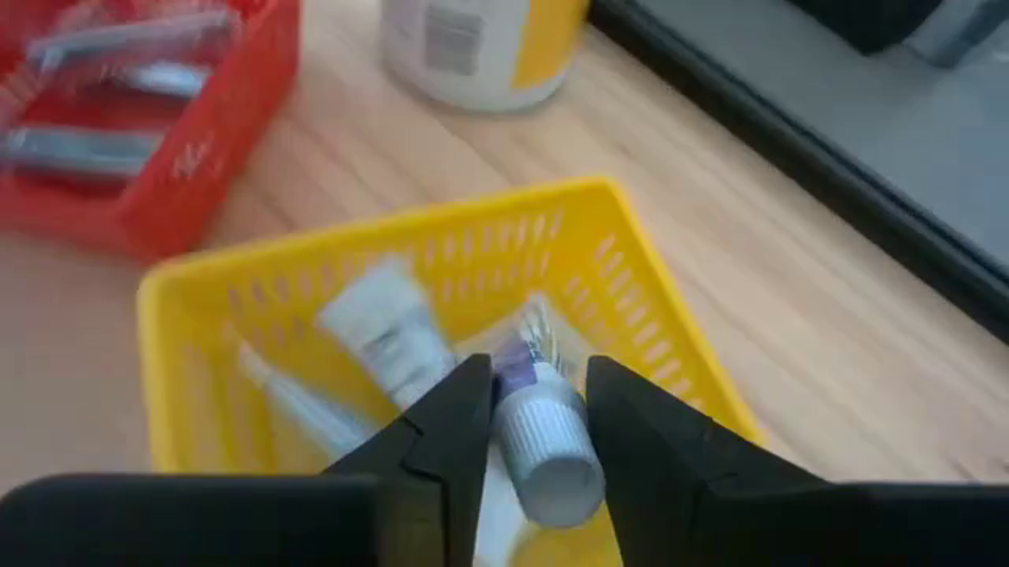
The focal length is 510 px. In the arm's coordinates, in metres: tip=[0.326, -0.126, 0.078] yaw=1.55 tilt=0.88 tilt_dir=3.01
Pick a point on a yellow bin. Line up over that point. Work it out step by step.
Yellow bin: pixel (547, 238)
Where the gripper would land: (550, 373)
Offset right in the picture ≈ 0.014 m
Offset up in the picture ≈ 0.073 m
Picture right, in the arm's axes = (cos(yaw), sin(yaw)) = (cos(1.55), sin(1.55)) = (0.021, 1.000)
Picture up, in the arm's axes = (-sin(yaw), cos(yaw)) = (-1.000, 0.021)
Move = offset right × picture right + offset up × picture up = 0.014 × (0.021, 1.000) + 0.073 × (-1.000, 0.021) = (-0.073, 0.016) m
Goal = tip + move = (0.326, -0.126) + (-0.073, 0.016) = (0.253, -0.110) m
Length of the move = √((-0.073)² + 0.016²) = 0.075 m
Lined up before moving (within 0.02 m)? 0.075 ≥ 0.02, so no
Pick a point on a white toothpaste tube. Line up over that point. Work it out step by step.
White toothpaste tube: pixel (380, 320)
Where the gripper would land: (550, 373)
Offset right in the picture ≈ -0.043 m
Offset up in the picture ≈ 0.035 m
Picture right, in the arm's axes = (cos(yaw), sin(yaw)) = (cos(1.55), sin(1.55)) = (0.021, 1.000)
Picture up, in the arm's axes = (-sin(yaw), cos(yaw)) = (-1.000, 0.021)
Move = offset right × picture right + offset up × picture up = -0.043 × (0.021, 1.000) + 0.035 × (-1.000, 0.021) = (-0.036, -0.042) m
Goal = tip + move = (0.326, -0.126) + (-0.036, -0.042) = (0.290, -0.168) m
Length of the move = √((-0.036)² + (-0.042)²) = 0.055 m
Lined up before moving (within 0.02 m)? 0.055 ≥ 0.02, so no
